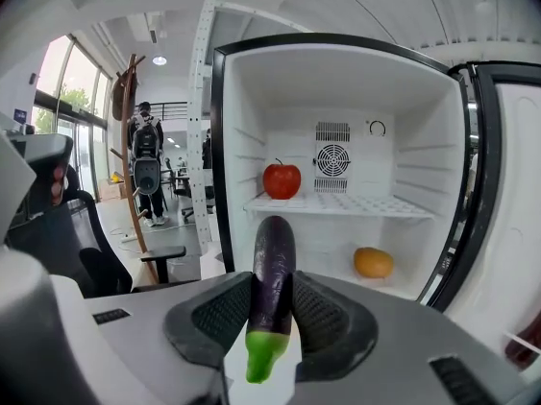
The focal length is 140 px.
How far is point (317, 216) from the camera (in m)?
0.405
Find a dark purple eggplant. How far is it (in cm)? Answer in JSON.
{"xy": [274, 262], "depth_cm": 10.9}
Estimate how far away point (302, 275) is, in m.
0.097
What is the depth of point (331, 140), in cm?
34.7
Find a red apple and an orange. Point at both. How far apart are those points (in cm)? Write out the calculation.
Red apple: at (282, 180), depth ≈ 27.7 cm
Orange: at (372, 262), depth ≈ 26.1 cm
Difference in the image plane ≈ 25.9 cm
Depth difference = 27.7 − 26.1 = 1.6 cm
Straight-line distance = √(difference in the image plane² + depth difference²) = √(25.9² + 1.6²) = 25.9 cm
